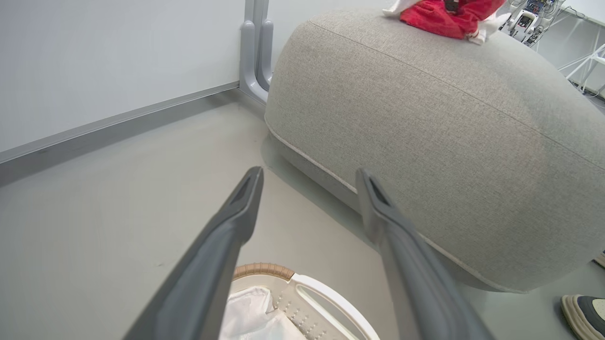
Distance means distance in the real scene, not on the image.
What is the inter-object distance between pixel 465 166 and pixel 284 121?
11.39 inches

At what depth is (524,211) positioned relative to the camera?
26.9 cm

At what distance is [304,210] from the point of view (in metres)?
0.489

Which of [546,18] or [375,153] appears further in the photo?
[546,18]

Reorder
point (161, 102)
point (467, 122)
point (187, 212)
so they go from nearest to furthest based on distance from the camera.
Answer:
point (467, 122) < point (187, 212) < point (161, 102)

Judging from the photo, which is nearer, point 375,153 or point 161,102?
point 375,153

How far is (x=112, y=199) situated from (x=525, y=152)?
623 millimetres

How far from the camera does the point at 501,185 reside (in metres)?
0.272

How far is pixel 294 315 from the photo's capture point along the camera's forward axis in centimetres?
27.9

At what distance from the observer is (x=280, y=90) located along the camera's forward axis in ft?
1.350

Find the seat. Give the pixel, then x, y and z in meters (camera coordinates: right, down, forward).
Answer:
(425, 141), at (0.159, -0.027, 0.299)

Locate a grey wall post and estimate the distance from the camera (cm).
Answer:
(250, 47), 60.2 cm

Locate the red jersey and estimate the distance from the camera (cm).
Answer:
(440,16), 33.2 cm

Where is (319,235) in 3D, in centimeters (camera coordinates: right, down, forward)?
(3.2, 14.6, 45.5)

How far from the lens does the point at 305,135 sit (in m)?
0.411

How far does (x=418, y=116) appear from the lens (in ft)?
0.972

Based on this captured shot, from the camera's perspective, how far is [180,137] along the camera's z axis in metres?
0.551

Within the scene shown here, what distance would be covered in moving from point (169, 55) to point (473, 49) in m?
0.548

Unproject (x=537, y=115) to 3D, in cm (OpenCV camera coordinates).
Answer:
(27.8, -5.5, 26.0)

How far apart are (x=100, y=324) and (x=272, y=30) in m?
0.701
